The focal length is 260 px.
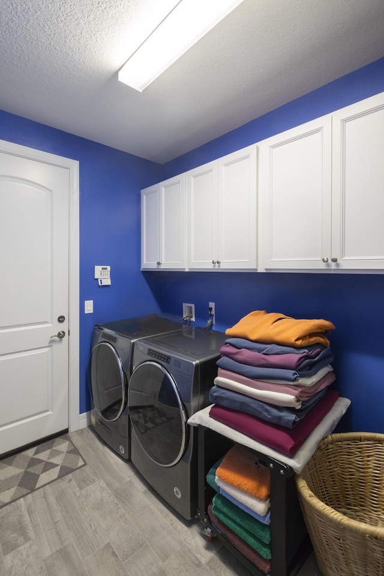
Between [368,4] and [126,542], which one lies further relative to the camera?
[126,542]

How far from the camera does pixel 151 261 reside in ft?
8.01

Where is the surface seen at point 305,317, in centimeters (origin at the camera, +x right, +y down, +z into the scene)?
(71, 19, 165)

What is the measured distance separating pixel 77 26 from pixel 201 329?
6.28 ft

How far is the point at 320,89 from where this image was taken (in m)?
1.58

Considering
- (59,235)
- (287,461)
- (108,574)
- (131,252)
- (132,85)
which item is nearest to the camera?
(287,461)

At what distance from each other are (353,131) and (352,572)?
67.2 inches

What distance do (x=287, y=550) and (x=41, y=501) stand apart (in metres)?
1.39

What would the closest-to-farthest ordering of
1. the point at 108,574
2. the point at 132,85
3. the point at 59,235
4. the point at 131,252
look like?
the point at 108,574
the point at 132,85
the point at 59,235
the point at 131,252

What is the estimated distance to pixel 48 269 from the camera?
2.08 metres

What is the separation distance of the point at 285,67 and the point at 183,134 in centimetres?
92

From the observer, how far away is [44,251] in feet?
6.71

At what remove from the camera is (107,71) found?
57.6 inches

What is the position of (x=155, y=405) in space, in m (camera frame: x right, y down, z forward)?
(-0.21, 0.68, 1.52)

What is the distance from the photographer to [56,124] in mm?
2018

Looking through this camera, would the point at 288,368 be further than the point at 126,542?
No

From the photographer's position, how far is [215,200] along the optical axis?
179 cm

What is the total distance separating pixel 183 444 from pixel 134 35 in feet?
6.65

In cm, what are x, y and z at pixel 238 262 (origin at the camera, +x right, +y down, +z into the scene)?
(30, -16, 167)

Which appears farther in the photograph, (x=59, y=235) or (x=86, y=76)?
(x=59, y=235)

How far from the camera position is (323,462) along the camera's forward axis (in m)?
1.22

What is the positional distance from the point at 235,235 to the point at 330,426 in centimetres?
114

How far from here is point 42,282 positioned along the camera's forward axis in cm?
205
